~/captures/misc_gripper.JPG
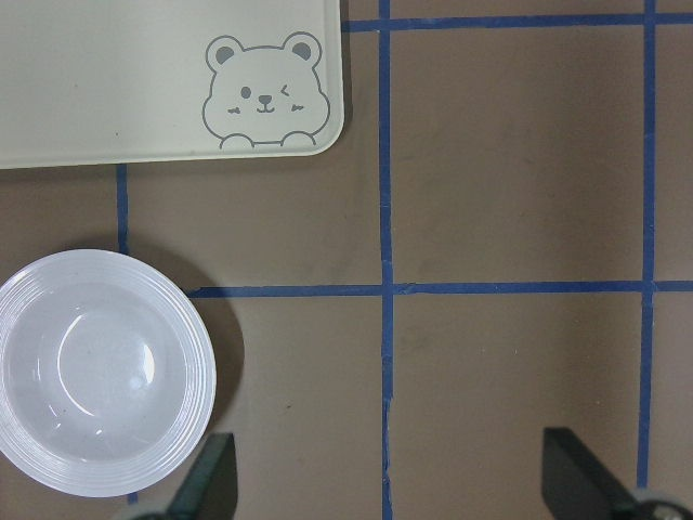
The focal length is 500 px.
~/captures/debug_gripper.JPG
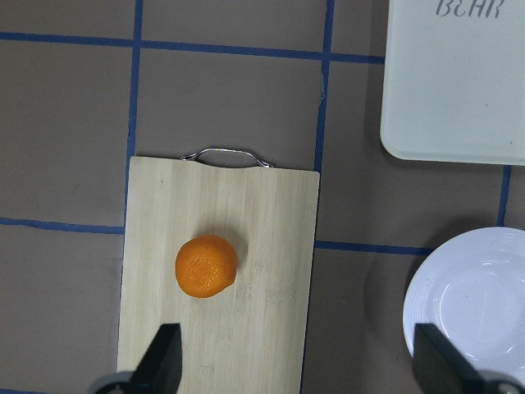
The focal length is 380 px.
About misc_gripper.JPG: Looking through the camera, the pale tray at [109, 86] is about 46 cm away.
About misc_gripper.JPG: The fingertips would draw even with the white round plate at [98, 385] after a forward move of 30 cm.
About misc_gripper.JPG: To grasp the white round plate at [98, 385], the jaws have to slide left.
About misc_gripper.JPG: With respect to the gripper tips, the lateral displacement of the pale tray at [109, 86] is 23 cm left.
